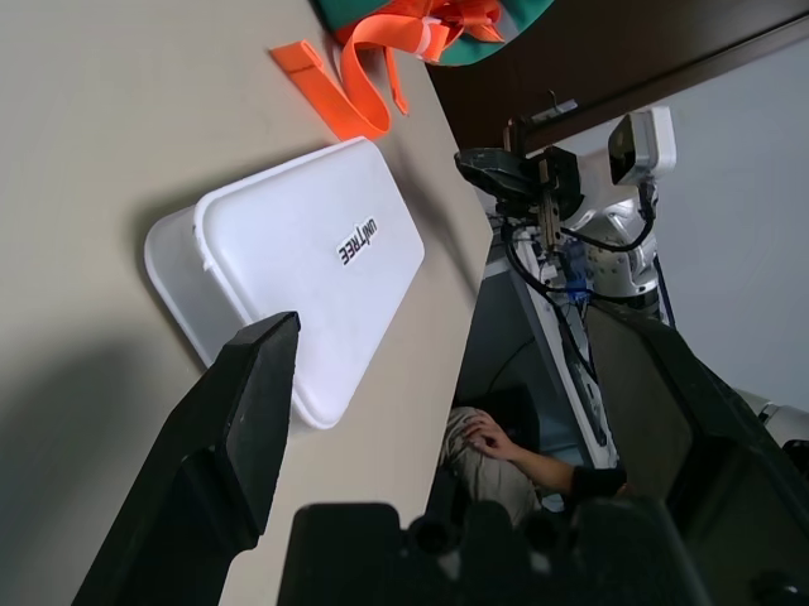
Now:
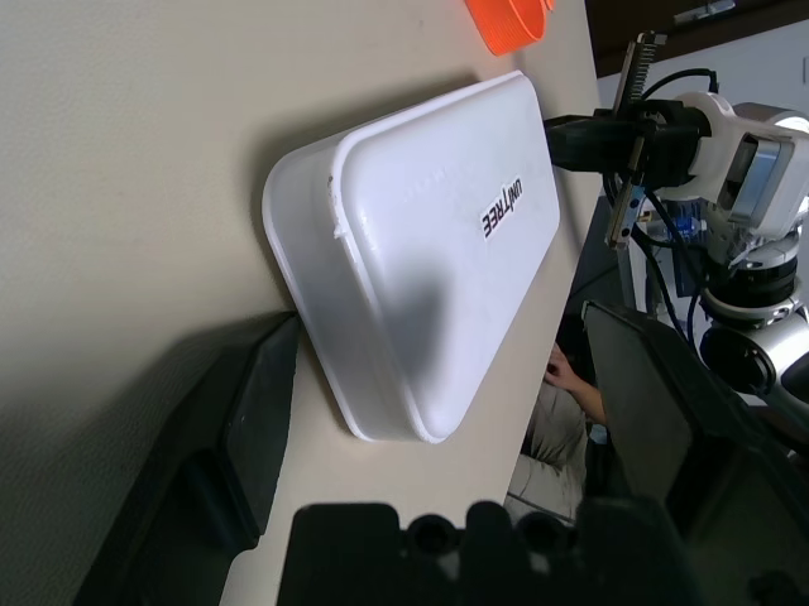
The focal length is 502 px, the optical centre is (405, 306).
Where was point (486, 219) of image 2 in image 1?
[342, 250]
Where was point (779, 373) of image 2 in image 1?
hidden
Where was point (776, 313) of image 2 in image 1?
hidden
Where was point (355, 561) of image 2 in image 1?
on the gripper
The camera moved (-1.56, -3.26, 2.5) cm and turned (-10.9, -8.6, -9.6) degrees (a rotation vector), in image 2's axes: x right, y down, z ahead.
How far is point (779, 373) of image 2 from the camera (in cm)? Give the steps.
In image 1: hidden, so can't triangulate
Estimated depth: about 42.1 cm
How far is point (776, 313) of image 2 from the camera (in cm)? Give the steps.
In image 1: hidden, so can't triangulate
Estimated depth: about 41.8 cm
